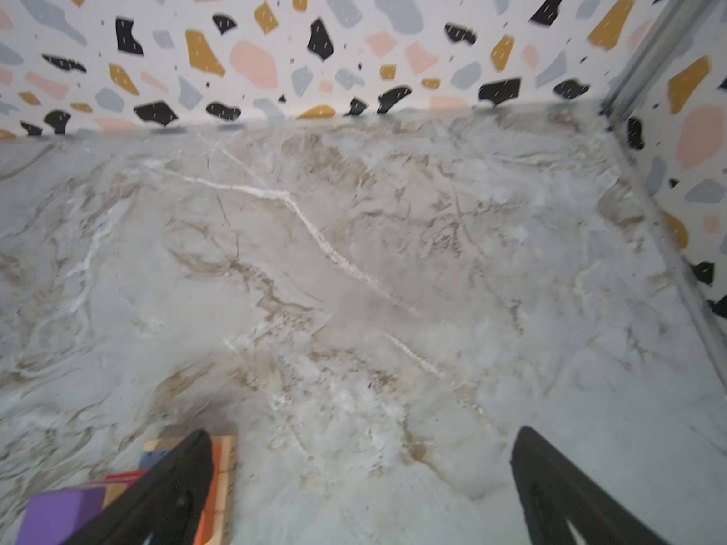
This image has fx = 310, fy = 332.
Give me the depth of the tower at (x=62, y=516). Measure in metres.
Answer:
Around 0.155 m.
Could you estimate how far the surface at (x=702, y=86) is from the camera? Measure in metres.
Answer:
Around 0.340 m.
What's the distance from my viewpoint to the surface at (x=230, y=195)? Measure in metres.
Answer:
Around 0.384 m.
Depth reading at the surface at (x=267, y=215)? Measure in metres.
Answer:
Around 0.369 m.
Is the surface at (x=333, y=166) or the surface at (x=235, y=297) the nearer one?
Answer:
The surface at (x=235, y=297).
